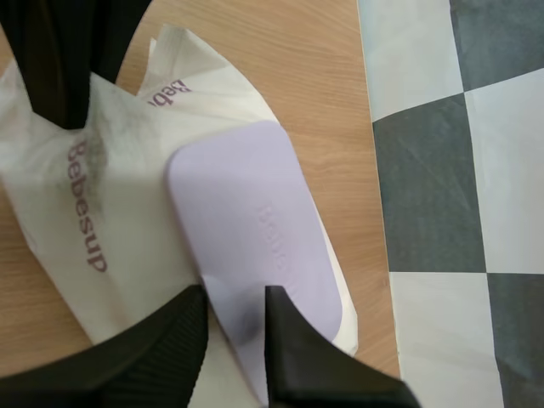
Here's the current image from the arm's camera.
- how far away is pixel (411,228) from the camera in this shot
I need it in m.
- I'd estimate 0.31 m.
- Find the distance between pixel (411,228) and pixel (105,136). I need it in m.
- Just about 0.28 m.
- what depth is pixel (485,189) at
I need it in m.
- It's about 0.27 m away.
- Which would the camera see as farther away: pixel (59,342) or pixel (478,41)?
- Pixel (478,41), I'd say.
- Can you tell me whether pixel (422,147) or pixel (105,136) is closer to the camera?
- Pixel (105,136).
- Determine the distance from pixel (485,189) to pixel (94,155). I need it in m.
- roughly 0.28 m
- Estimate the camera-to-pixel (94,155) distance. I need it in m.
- The depth is 0.11 m.
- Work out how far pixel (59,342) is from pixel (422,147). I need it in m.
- That's roughly 0.31 m.
